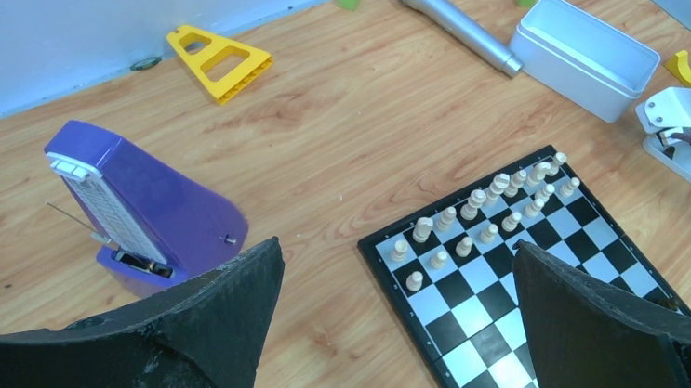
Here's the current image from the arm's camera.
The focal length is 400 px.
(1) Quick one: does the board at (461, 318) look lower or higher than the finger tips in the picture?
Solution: lower
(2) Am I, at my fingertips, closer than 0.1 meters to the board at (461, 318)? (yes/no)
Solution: no
